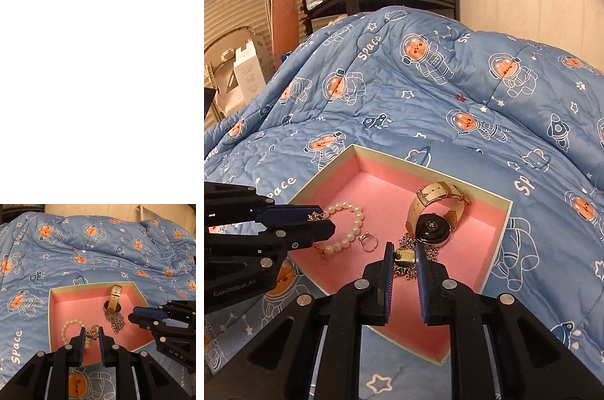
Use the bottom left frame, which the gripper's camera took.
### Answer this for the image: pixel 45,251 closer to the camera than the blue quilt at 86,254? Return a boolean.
true

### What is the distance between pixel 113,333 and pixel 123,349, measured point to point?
11 cm

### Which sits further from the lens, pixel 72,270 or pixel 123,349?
pixel 72,270

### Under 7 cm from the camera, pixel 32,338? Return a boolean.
false

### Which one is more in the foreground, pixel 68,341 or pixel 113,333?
pixel 68,341

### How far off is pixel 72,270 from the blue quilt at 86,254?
12 cm

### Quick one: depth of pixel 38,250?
26 cm

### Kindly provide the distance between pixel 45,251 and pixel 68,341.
33 cm

